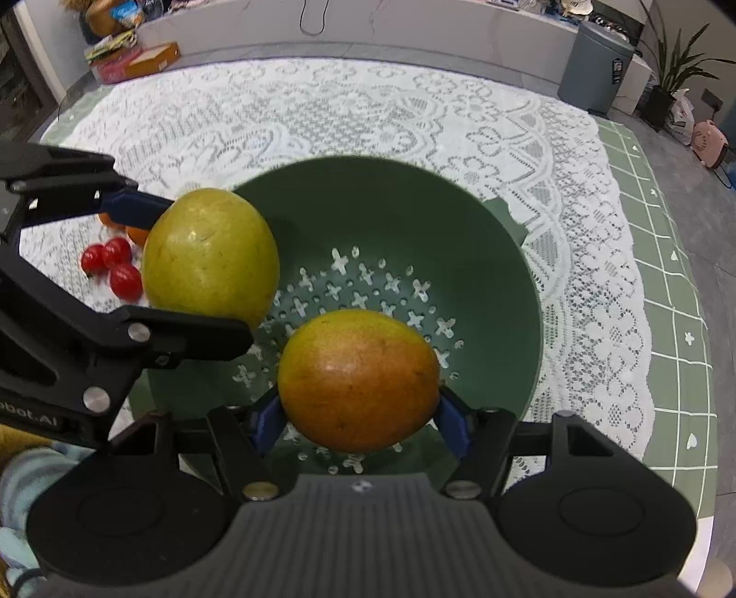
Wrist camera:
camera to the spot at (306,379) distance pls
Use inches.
4.6

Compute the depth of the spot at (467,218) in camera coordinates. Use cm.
18.7

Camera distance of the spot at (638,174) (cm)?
31.6

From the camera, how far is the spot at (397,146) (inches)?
12.4

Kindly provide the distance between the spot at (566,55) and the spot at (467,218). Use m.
1.597

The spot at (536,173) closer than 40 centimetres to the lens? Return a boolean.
true

